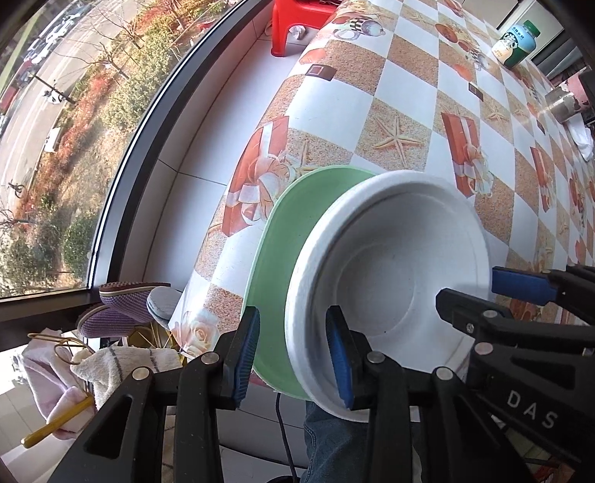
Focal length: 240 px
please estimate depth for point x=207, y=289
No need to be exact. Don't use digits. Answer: One hundred fifty-nine millimetres
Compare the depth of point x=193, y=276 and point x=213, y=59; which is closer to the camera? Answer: Point x=193, y=276
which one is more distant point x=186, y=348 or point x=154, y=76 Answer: Point x=154, y=76
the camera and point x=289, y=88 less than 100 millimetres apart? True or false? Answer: False
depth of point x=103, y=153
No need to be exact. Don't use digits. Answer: Five hundred eighty-nine millimetres
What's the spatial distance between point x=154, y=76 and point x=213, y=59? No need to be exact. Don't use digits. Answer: Two hundred thirty-six millimetres
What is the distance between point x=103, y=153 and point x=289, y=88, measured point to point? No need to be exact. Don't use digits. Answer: Eight hundred twenty-three millimetres
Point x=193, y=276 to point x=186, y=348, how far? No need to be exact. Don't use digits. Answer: Fifty-eight millimetres
